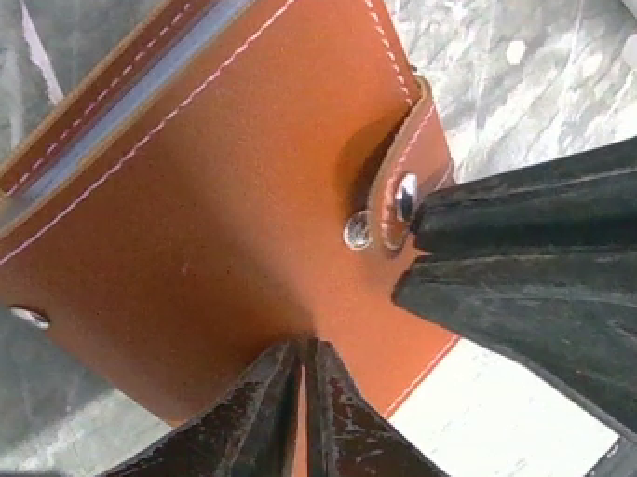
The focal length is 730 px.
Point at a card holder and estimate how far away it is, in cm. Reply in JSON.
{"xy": [218, 226], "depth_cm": 12.3}
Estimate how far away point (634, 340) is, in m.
0.12
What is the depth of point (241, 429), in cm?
9.5
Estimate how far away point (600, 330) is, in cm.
12.1
